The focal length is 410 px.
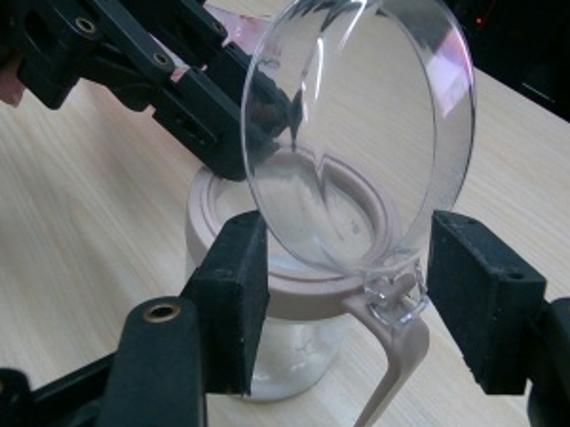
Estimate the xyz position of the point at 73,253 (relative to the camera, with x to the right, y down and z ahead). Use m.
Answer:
(-0.114, 0.022, 0.231)

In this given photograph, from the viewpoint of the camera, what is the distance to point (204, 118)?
15.2 cm

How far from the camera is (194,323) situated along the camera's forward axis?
0.066 m

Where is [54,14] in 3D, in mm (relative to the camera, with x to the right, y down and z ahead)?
(-75, -66, 141)

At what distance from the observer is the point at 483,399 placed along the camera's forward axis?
21.2 cm

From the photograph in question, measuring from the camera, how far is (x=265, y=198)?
0.100 metres

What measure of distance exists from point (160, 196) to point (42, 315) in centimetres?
9.7

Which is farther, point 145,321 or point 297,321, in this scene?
point 297,321

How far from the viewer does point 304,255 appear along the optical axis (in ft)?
0.406

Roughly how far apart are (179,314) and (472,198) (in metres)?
0.323

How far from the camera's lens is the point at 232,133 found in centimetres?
14.9

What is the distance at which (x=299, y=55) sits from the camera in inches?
3.58

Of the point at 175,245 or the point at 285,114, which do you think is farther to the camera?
the point at 175,245

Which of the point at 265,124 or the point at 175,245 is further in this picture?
the point at 175,245

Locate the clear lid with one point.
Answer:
(360,131)

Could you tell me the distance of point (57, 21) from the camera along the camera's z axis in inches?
5.59

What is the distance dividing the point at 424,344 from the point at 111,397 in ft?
0.339

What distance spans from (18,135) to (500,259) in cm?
31.2
